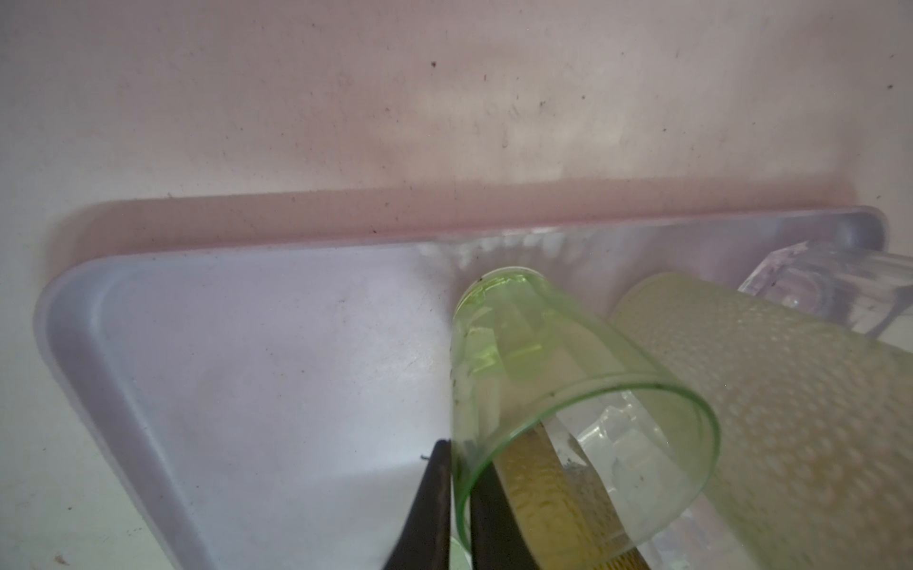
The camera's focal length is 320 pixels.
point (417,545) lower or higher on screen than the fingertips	lower
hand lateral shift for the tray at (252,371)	3.5 in left
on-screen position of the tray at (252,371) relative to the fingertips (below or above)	above
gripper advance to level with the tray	1.7 in
